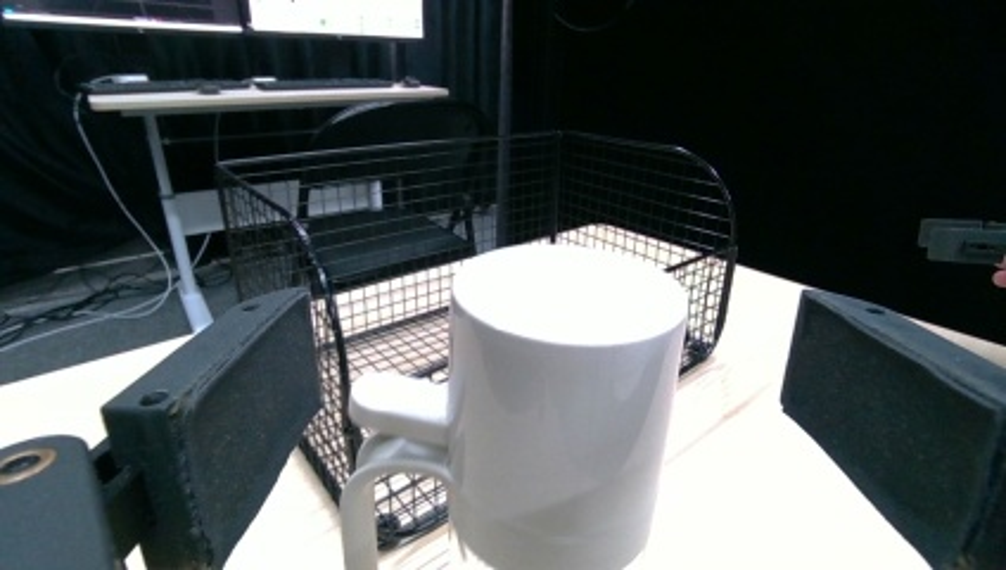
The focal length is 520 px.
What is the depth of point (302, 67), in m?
1.956
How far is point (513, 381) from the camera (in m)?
0.107
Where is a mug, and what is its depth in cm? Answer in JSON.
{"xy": [558, 404], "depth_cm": 10.6}
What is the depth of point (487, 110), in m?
2.314
